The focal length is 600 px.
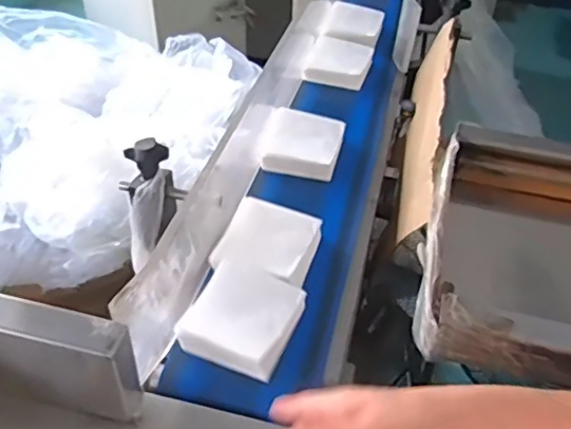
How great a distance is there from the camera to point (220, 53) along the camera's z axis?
120.4 centimetres

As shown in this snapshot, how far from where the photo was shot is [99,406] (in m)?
0.507

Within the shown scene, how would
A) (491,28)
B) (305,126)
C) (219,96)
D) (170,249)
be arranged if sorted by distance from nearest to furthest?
(170,249) → (305,126) → (219,96) → (491,28)

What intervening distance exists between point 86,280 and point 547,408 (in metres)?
0.720

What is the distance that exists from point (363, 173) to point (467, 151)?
13.8 cm

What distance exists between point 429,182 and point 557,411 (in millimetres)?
350

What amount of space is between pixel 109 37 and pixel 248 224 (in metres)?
0.828

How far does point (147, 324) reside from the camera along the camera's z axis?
555mm

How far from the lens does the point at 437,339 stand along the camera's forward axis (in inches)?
20.01

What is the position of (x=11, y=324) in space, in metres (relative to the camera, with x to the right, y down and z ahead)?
(-0.213, 0.086, 0.465)

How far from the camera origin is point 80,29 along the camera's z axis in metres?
1.291

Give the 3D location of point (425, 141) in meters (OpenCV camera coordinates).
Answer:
(0.177, -0.093, 0.755)

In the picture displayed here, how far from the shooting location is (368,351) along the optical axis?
1.212 metres

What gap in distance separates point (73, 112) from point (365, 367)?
72.8 centimetres

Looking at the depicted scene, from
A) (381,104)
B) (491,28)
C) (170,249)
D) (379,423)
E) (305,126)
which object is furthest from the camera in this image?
(491,28)

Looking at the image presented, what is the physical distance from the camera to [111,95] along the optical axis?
1.162 metres

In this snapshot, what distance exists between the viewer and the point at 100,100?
1195mm

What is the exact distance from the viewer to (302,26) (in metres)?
1.063

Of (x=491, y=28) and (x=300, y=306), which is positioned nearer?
(x=300, y=306)

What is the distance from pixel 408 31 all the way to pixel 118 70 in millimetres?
598

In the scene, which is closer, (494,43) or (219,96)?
(219,96)

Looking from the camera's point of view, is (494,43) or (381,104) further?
(494,43)

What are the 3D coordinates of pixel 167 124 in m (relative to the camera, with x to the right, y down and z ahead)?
(-0.203, -0.155, 1.025)
